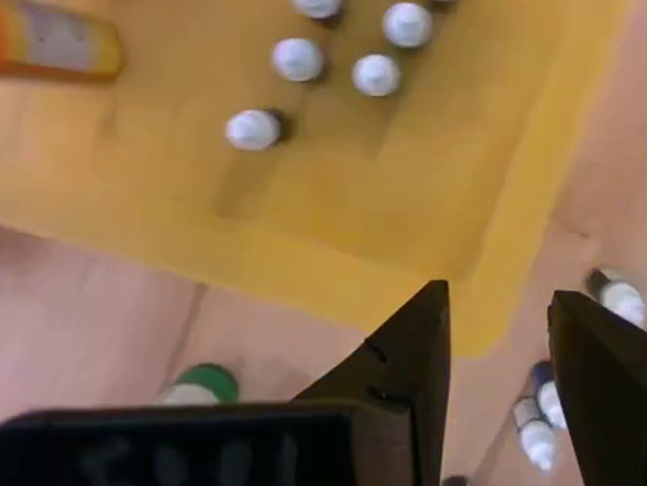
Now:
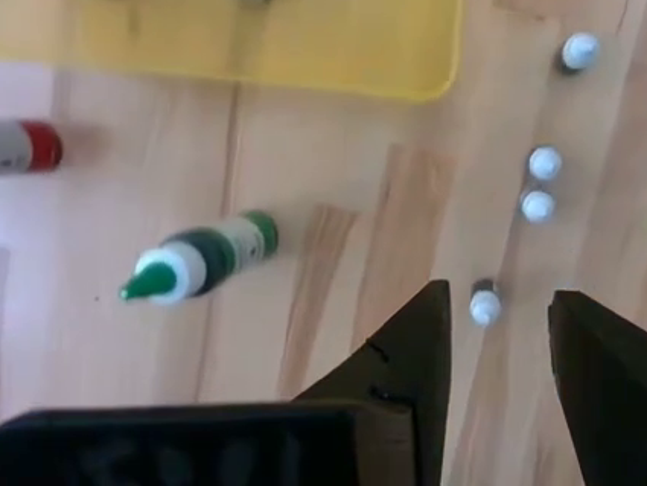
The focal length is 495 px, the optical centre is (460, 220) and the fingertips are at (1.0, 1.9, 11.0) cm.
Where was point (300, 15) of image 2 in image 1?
[321, 166]
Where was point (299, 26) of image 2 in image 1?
[315, 179]
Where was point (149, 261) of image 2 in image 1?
out of view
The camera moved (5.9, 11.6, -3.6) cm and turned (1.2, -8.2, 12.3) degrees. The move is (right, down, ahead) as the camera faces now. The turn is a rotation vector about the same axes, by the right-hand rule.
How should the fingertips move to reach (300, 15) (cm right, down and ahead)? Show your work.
Same point in image 1: (321, 166)
Lens distortion: small
Corrected for the turn = (321, 166) rotated by (-1.2, 8.2, -12.3) degrees = (388, 200)
Disparity in y = 200 − 15 = 185 px
Pixels from centre = 200 − 220 = -20 px
Depth = (focal length × move down − pixels from centre × move ahead) / disparity = (495 × 11.6 − (-20) × (-3.6)) / 185 = (5742 − 72) / 185 = 5670 / 185 = 30.6 cm
Right of the camera = (x − centre x) × depth / focal length = (300 − 460) × 30.6 / 495 = -9.9 cm
Down from the camera = (y − centre y) × depth / focal length = (15 − 220) × 30.6 / 495 = -12.7 cm
Offset = (right, down, depth) − fingertips = (-9.9, -12.7, 30.6) − (1.0, 1.9, 11.0) = (-10.9, -14.6, 19.6) cm
If I closed now, would that point be between the fingertips? no
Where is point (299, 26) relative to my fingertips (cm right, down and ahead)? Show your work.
Same point in image 1: (315, 179)
Lens distortion: small
Corrected for the turn = (315, 179) rotated by (-1.2, 8.2, -12.3) degrees = (385, 214)
Disparity in y = 214 − 26 = 188 px
Pixels from centre = 214 − 220 = -6 px
Depth = (focal length × move down − pixels from centre × move ahead) / disparity = (495 × 11.6 − (-6) × (-3.6)) / 188 = (5742 − 21.6) / 188 = 5720.4 / 188 = 30.4 cm
Right of the camera = (x − centre x) × depth / focal length = (299 − 460) × 30.4 / 495 = -9.9 cm
Down from the camera = (y − centre y) × depth / focal length = (26 − 220) × 30.4 / 495 = -11.9 cm
Offset = (right, down, depth) − fingertips = (-9.9, -11.9, 30.4) − (1.0, 1.9, 11.0) = (-10.9, -13.8, 19.4) cm
If I closed now, would that point be between the fingertips? no
